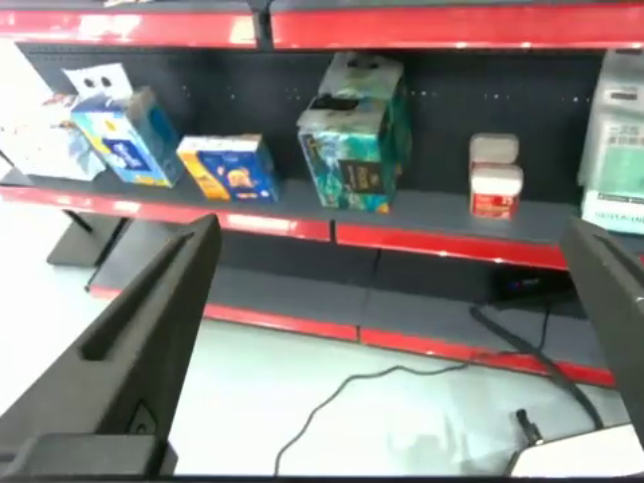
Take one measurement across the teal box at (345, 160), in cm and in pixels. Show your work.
Actual size: about 19.5 cm
Endpoints: (342, 207), (351, 99)
Size in pixels = sqrt((351 - 342)^2 + (207 - 99)^2) = 108 px
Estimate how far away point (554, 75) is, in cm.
76.9
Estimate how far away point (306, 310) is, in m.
1.086
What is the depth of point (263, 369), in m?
1.217
